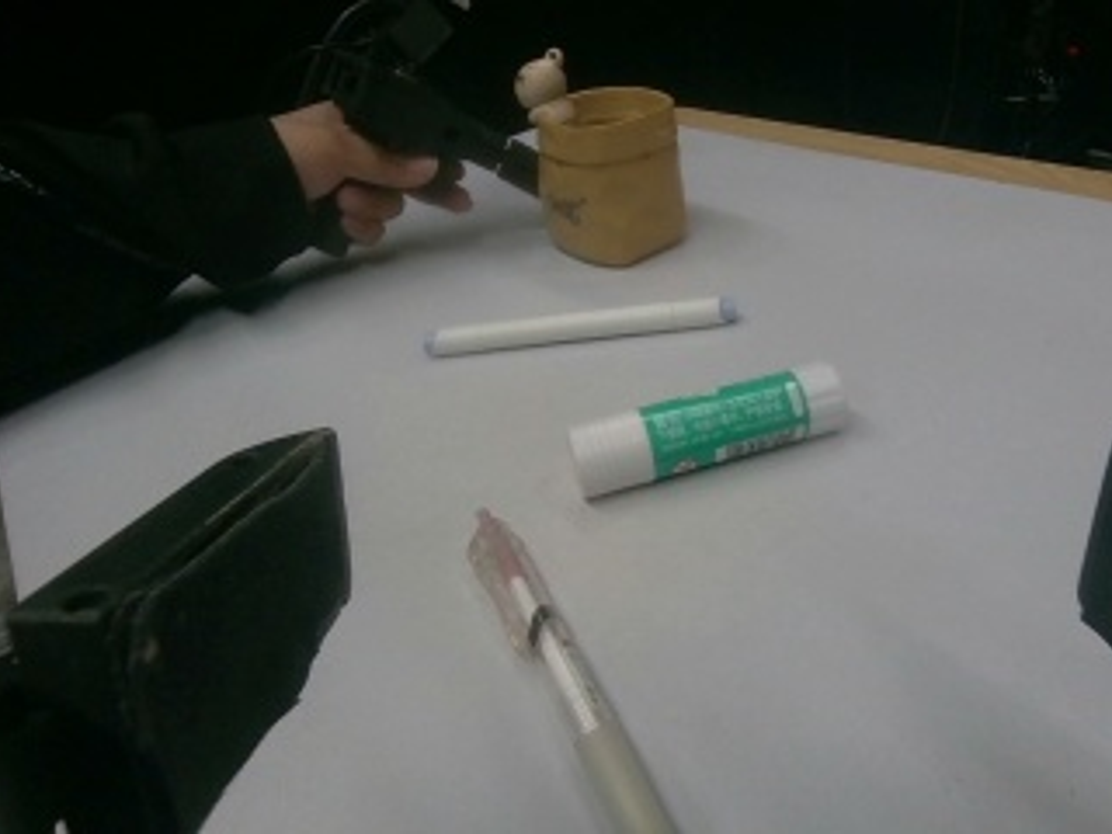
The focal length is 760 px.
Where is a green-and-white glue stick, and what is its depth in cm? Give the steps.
Pixel: (707, 425)
Endpoints: (573, 465), (842, 394)
Size in the image = √((842 - 573)² + (465 - 394)²) = 278 px
Physical size ≈ 9.5 cm
Depth = focal length · physical size / size in the image = 760 · 9.5 / 278 = 26.0 cm
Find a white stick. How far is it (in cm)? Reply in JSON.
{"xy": [578, 324], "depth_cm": 34.6}
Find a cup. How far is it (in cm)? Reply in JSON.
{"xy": [613, 172], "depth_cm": 38.4}
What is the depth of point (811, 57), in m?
1.47
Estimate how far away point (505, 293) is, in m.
0.41
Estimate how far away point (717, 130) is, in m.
0.66
